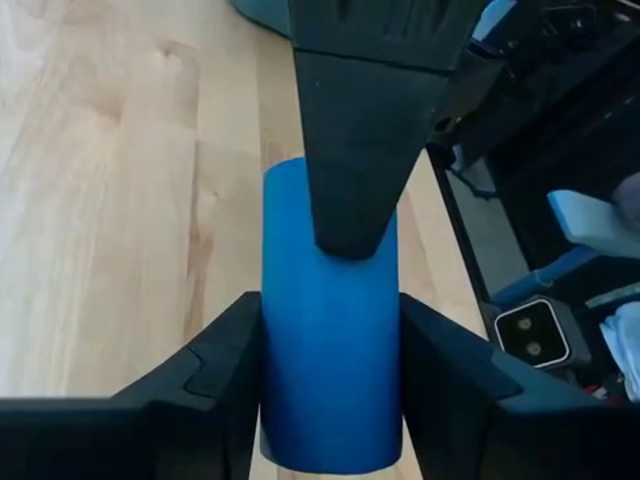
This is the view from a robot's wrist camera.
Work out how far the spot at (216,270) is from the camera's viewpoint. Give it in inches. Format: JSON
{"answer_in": 9.3}
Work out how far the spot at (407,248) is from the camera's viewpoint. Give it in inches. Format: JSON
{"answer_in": 13.4}
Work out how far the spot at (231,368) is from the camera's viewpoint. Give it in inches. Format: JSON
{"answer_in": 2.7}
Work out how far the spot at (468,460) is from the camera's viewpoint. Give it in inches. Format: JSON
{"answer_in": 2.6}
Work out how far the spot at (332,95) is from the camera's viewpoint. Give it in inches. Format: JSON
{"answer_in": 2.9}
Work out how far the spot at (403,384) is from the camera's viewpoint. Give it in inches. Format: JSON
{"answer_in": 3.7}
